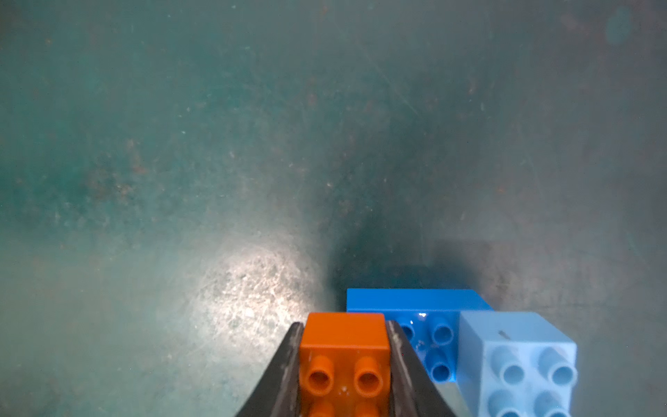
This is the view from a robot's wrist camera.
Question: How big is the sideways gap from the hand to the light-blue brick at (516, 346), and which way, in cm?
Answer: Estimate: 6.1 centimeters right.

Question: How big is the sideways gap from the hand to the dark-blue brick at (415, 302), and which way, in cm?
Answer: Estimate: 3.5 centimeters right.

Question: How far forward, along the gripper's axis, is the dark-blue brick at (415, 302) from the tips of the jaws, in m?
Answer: Approx. 0.013 meters.

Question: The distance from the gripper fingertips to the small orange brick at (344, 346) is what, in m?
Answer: 0.024 meters in a straight line.

